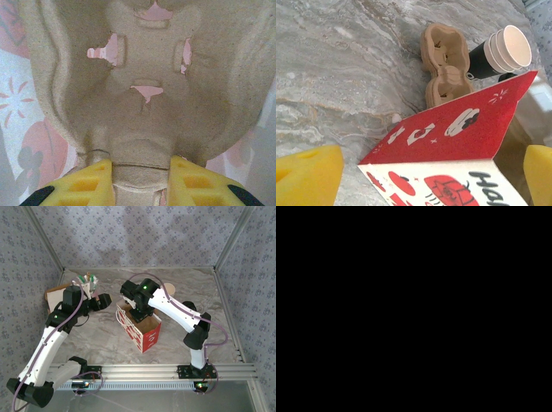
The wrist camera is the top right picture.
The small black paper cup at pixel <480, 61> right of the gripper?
yes

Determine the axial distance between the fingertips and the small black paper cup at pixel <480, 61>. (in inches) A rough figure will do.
In the gripper's forward direction, the gap from the tips to the small black paper cup at pixel <480, 61> measures 14 in.

